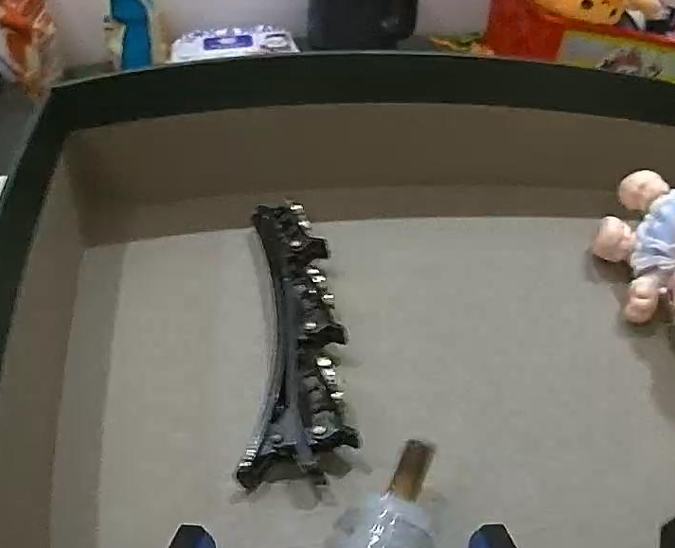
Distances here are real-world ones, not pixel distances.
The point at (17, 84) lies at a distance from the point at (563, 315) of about 0.98m.
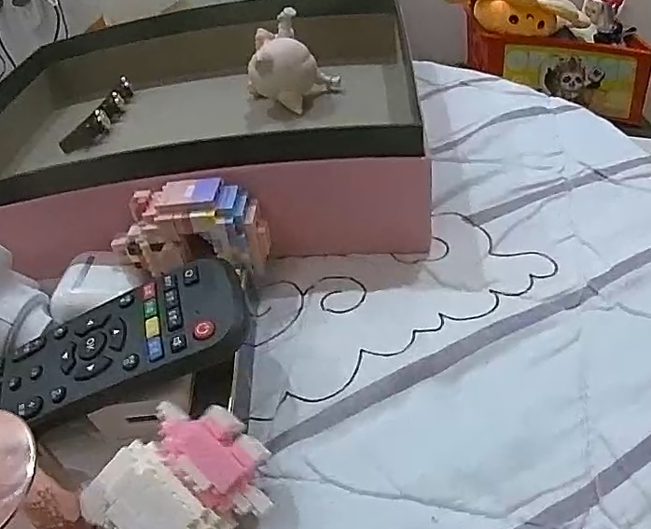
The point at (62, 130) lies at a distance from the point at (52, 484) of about 0.33m.
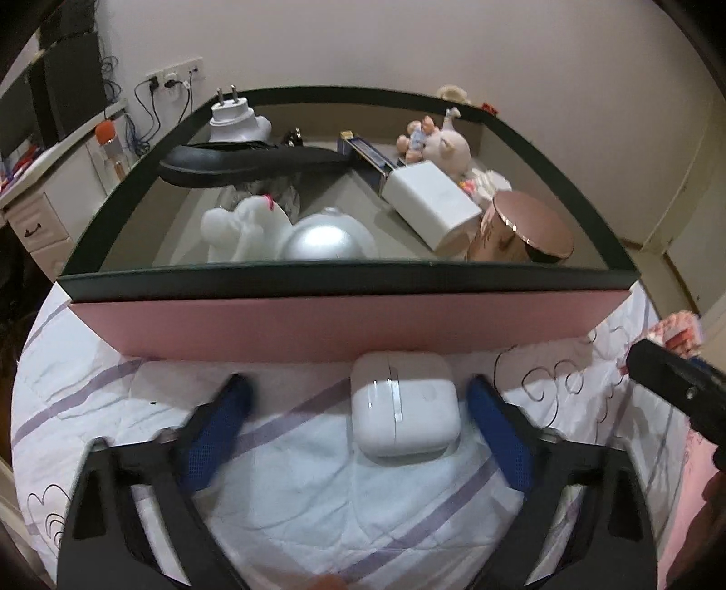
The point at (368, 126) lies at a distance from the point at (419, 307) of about 0.23m.
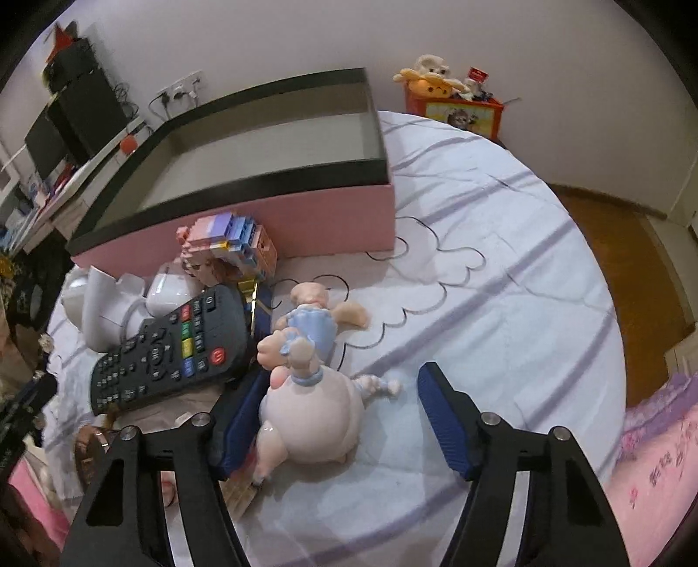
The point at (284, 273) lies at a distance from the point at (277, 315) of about 0.03m.
